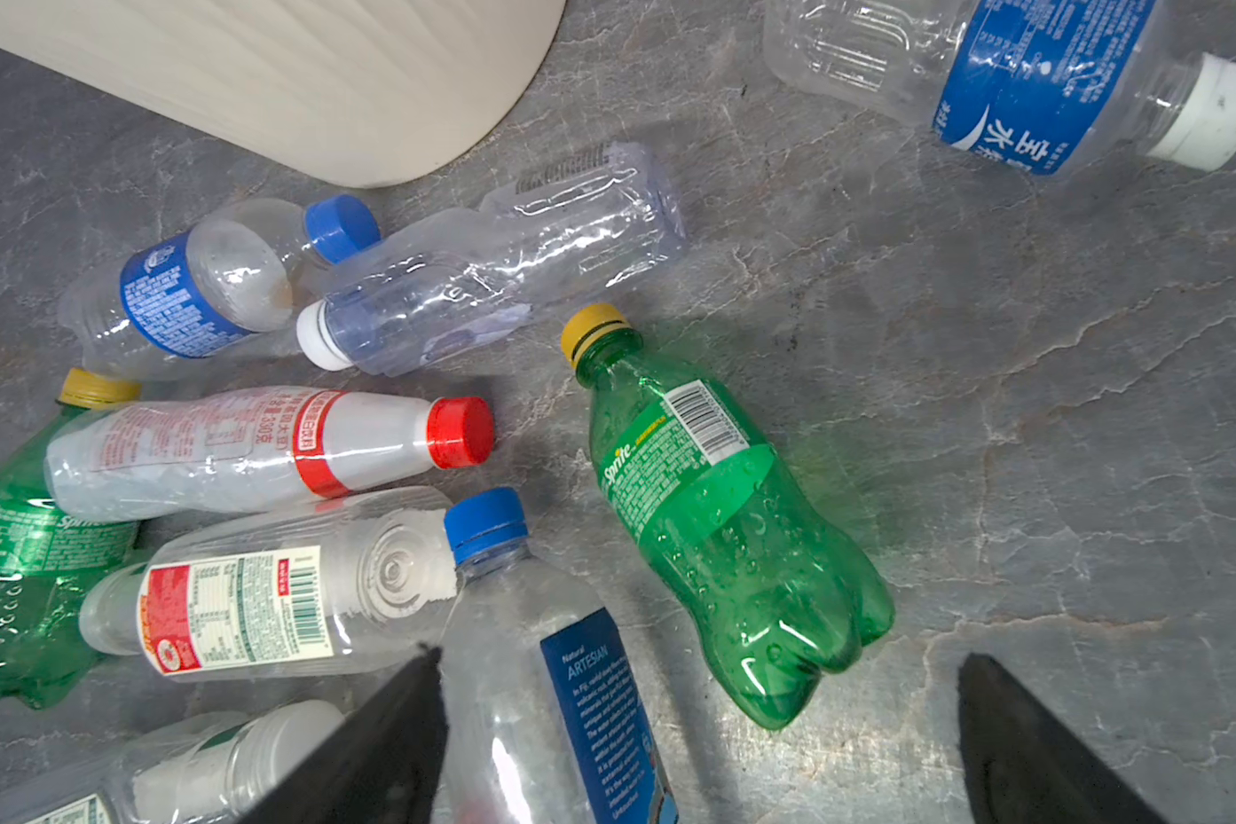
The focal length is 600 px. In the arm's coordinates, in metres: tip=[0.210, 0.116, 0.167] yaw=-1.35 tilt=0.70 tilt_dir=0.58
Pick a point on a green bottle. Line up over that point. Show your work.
Green bottle: at (723, 519)
Where the gripper would land: (781, 584)
Error right in the image ~ -0.019 m
Error up in the image ~ 0.018 m
Image right, in the arm's axes = (cos(yaw), sin(yaw)) = (cos(-1.35), sin(-1.35)) = (0.219, -0.976)
Image up, in the arm's axes = (-sin(yaw), cos(yaw)) = (0.976, 0.219)
Move = error right * image right + error up * image up = -0.019 * (0.219, -0.976) + 0.018 * (0.976, 0.219) = (0.013, 0.022) m
New position = tip + move = (0.210, 0.116) + (0.013, 0.022) = (0.223, 0.138) m
Length of the move = sqrt(0.013**2 + 0.022**2) = 0.026 m
Already lined up (within 0.02 m)? 0.026 >= 0.02, so no
